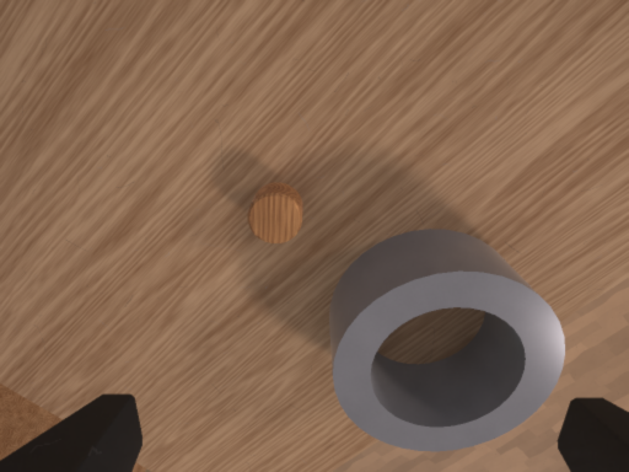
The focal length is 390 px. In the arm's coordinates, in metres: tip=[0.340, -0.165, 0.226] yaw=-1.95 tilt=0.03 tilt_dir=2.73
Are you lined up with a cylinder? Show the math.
Cylinder: at (275, 213)
Where the gripper would land: (329, 213)
Error right in the picture ≈ -0.027 m
Error up in the picture ≈ 0.006 m
Picture right, in the arm's axes = (cos(yaw), sin(yaw)) = (cos(-1.95), sin(-1.95)) = (-0.370, -0.929)
Picture up, in the arm's axes = (-sin(yaw), cos(yaw)) = (0.929, -0.370)
Move = error right * picture right + error up * picture up = -0.027 * (-0.370, -0.929) + 0.006 * (0.929, -0.370) = (0.016, 0.023) m
New position = tip + move = (0.340, -0.165) + (0.016, 0.023) = (0.356, -0.142) m
Distance to move = sqrt(0.016^2 + 0.023^2) = 0.028 m
Lined up (within 0.02 m)? 0.028 >= 0.02, so no
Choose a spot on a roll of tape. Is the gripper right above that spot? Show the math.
Roll of tape: at (460, 381)
Where the gripper would land: (329, 213)
Error right in the picture ≈ 0.080 m
Error up in the picture ≈ -0.097 m
Picture right, in the arm's axes = (cos(yaw), sin(yaw)) = (cos(-1.95), sin(-1.95)) = (-0.370, -0.929)
Picture up, in the arm's axes = (-sin(yaw), cos(yaw)) = (0.929, -0.370)
Move = error right * picture right + error up * picture up = 0.080 * (-0.370, -0.929) + (-0.097) * (0.929, -0.370) = (-0.120, -0.038) m
New position = tip + move = (0.340, -0.165) + (-0.120, -0.038) = (0.220, -0.203) m
Distance to move = sqrt((-0.120)^2 + (-0.038)^2) = 0.126 m
Lined up (within 0.02 m)? 0.126 >= 0.02, so no
